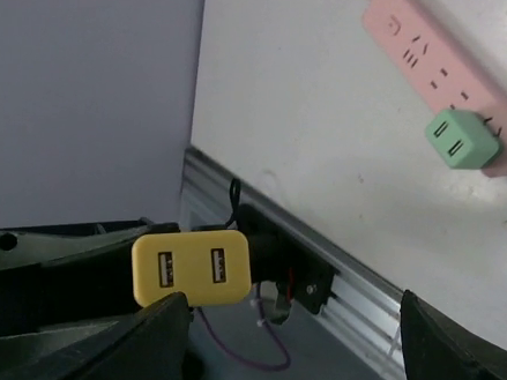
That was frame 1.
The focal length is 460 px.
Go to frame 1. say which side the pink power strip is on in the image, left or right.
right

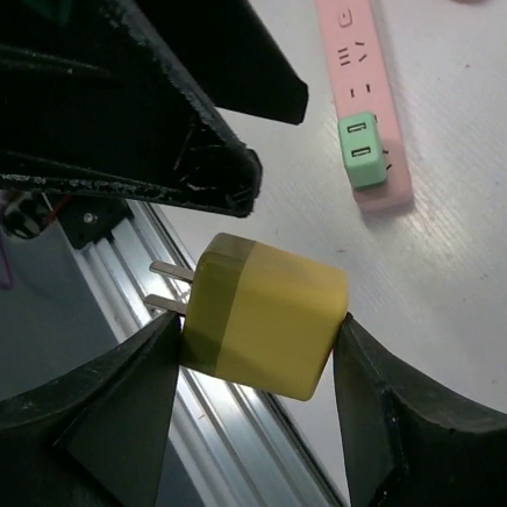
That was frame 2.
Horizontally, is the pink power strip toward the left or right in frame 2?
right

